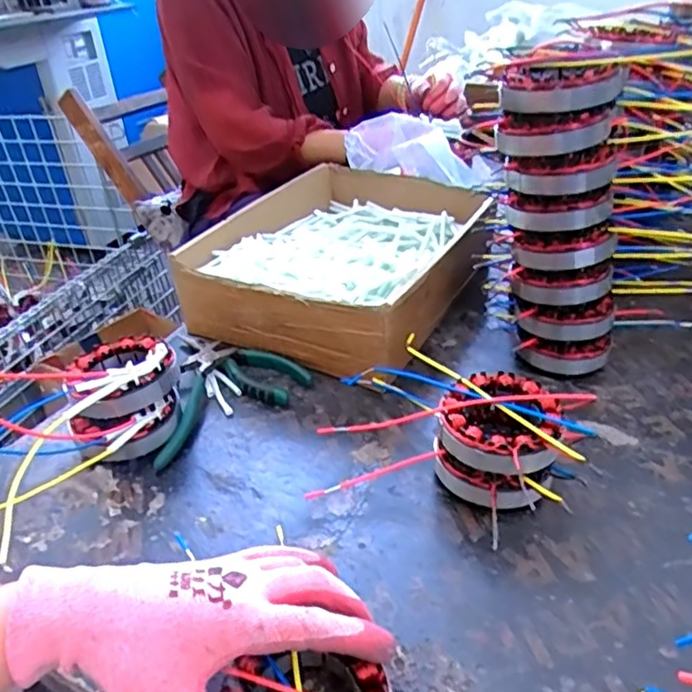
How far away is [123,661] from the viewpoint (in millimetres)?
279

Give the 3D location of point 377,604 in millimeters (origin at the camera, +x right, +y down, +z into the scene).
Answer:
(19, 160, 381)

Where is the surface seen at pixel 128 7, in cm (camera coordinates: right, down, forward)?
(-59.3, -92.2, 167.2)

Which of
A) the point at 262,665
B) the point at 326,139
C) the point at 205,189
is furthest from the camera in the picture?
the point at 205,189

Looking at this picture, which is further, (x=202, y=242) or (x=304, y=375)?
(x=202, y=242)

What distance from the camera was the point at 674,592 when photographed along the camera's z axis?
1.242 ft

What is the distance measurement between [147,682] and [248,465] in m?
0.212

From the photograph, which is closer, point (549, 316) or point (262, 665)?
point (262, 665)

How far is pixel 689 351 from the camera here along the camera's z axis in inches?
23.22

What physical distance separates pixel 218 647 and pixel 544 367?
0.386 m

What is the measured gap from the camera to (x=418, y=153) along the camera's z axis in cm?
76.9

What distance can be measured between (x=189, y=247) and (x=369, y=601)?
15.45 inches

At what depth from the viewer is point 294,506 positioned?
448 mm

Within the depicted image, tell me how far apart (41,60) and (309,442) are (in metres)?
1.658

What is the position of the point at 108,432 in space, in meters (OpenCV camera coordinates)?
(-0.180, 0.066, 0.466)

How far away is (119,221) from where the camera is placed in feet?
4.596

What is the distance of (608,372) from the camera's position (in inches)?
22.40

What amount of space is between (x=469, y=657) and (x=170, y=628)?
0.567 ft

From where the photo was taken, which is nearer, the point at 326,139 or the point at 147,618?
the point at 147,618

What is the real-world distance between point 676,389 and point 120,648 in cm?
49.0

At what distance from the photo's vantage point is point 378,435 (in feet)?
1.654

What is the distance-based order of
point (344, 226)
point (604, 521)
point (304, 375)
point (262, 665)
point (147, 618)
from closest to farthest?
point (147, 618) < point (262, 665) < point (604, 521) < point (304, 375) < point (344, 226)

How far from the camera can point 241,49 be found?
3.110 feet
